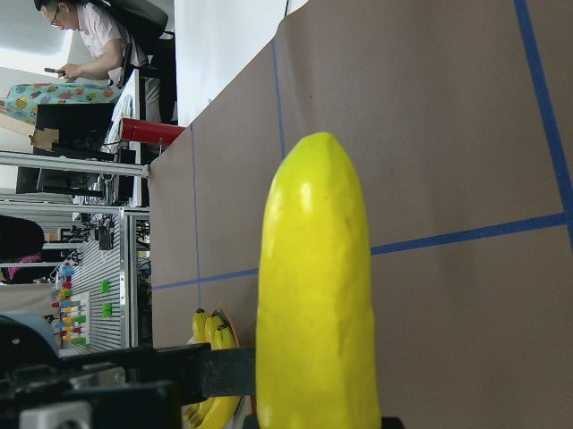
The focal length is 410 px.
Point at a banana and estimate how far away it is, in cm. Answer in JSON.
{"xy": [315, 361], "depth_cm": 12.3}
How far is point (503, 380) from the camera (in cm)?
37.4
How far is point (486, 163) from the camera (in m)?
0.393
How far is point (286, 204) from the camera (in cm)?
13.6
